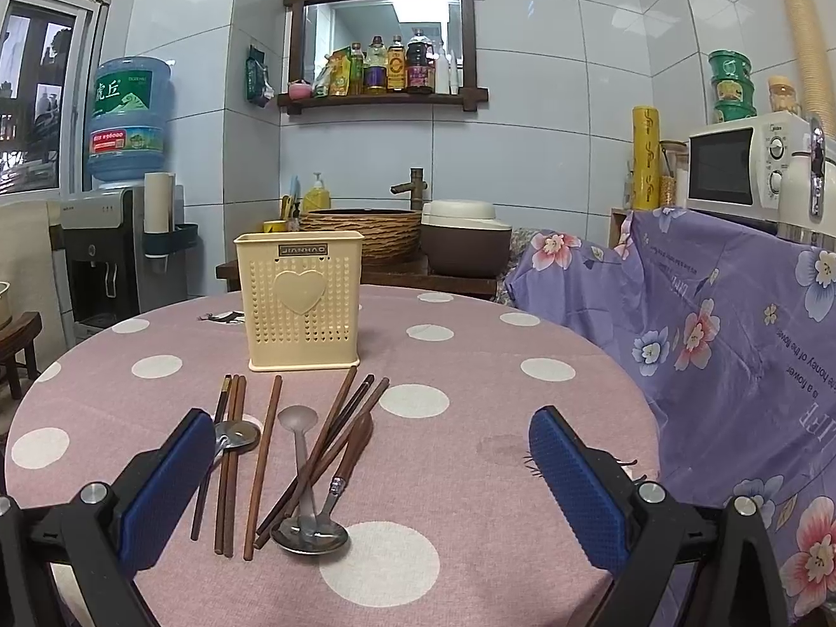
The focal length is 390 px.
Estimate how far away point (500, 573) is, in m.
0.180
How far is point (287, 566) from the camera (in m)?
0.189
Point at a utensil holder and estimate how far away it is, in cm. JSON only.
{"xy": [304, 302], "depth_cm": 43.4}
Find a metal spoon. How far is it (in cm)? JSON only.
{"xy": [306, 524], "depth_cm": 21.4}
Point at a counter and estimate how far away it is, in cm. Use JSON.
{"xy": [466, 600], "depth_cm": 16.4}
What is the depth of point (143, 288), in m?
0.995
